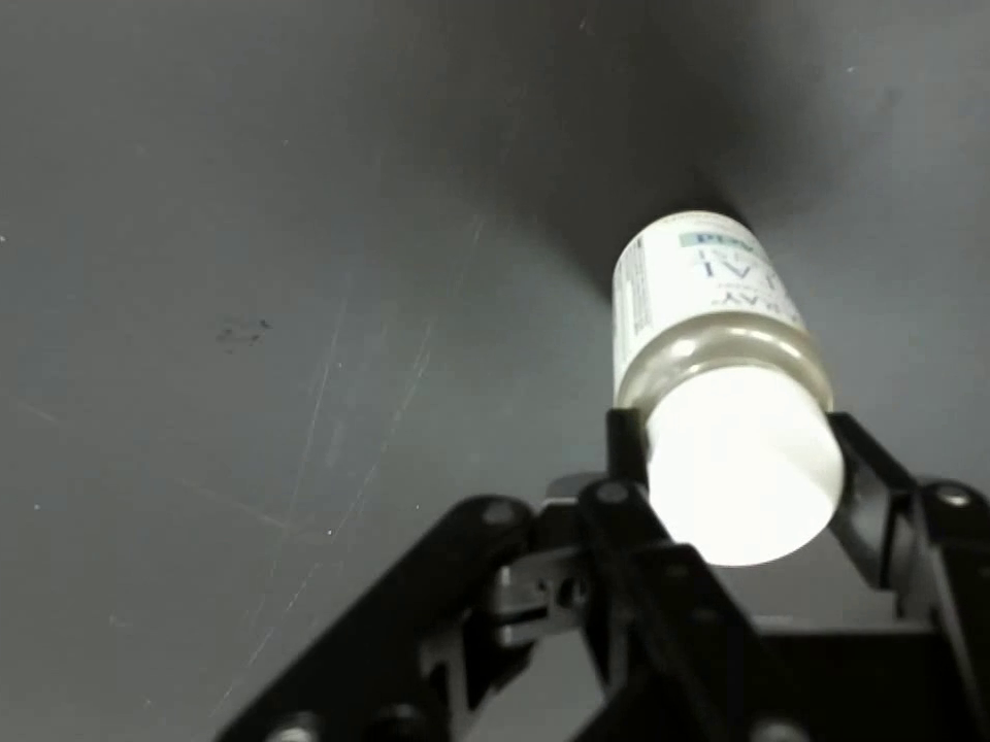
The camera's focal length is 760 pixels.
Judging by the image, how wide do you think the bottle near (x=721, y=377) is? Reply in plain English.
The true width of the bottle near (x=721, y=377) is 4 centimeters.
